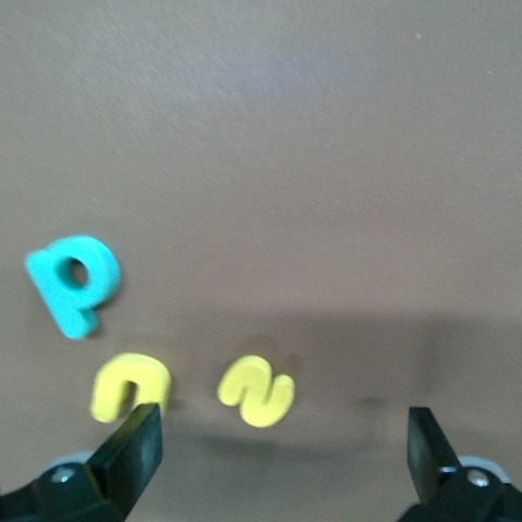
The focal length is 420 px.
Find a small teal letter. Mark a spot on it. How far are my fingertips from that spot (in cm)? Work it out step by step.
Where the fingertips would meet: pixel (288, 415), depth: about 16.4 cm
Small teal letter: pixel (70, 299), depth: about 13.9 cm
Forward = object depth - fingertip depth = 13.9 - 16.4 = -2.5 cm
Right of the fingertips: about -7.1 cm
Down from the fingertips: about -4.7 cm
Total distance = sqrt(forward^2 + right^2 + down^2) = sqrt((-2.5)^2 + (-7.1)^2 + (-4.7)^2) = 8.9 cm
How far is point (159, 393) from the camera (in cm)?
14.5
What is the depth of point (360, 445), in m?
0.16
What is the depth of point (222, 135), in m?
0.14
